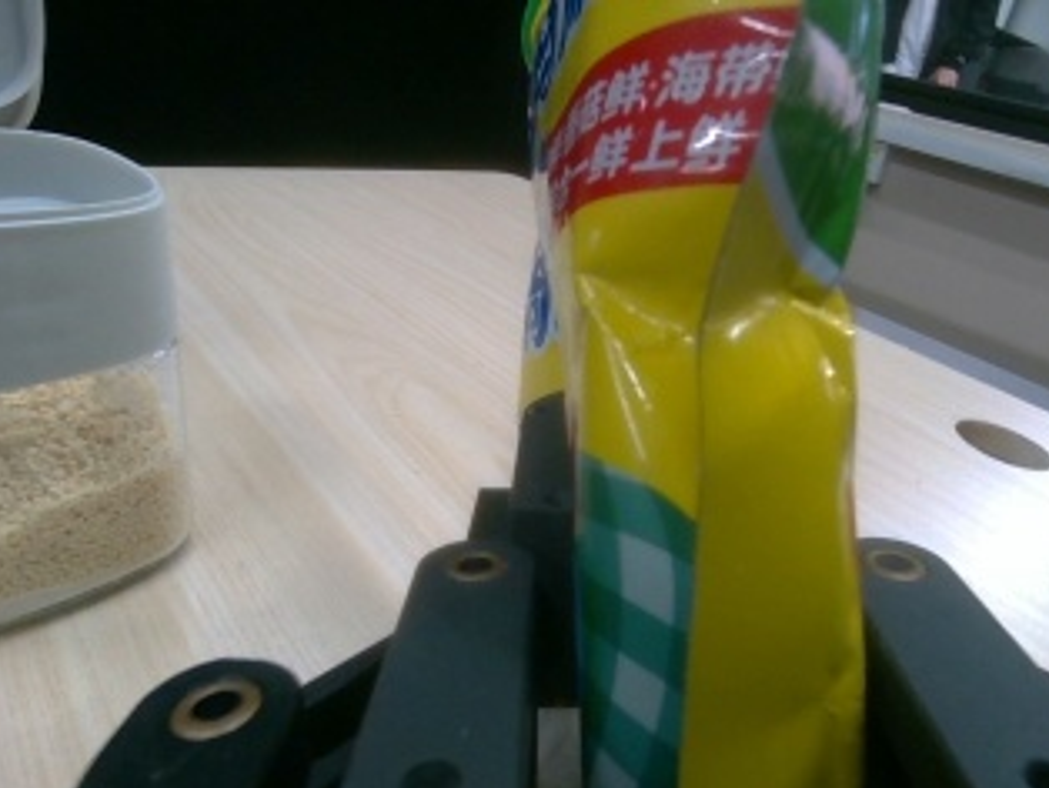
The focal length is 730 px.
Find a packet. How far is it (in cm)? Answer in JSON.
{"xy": [719, 442], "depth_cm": 5.6}
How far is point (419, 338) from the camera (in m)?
0.368
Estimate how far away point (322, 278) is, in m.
0.415
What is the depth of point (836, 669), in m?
0.060
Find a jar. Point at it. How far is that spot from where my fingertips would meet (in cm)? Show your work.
Where the fingertips would meet: pixel (630, 443), depth ≈ 11.2 cm
Jar: pixel (25, 442), depth ≈ 16.2 cm
Forward = object depth - fingertip depth = 16.2 - 11.2 = 5.0 cm
Right of the fingertips ≈ -13.2 cm
Down from the fingertips ≈ 0.3 cm
Total distance = √(forward² + right² + down²) = √(5.0² + (-13.2)² + 0.3²) = 14.1 cm
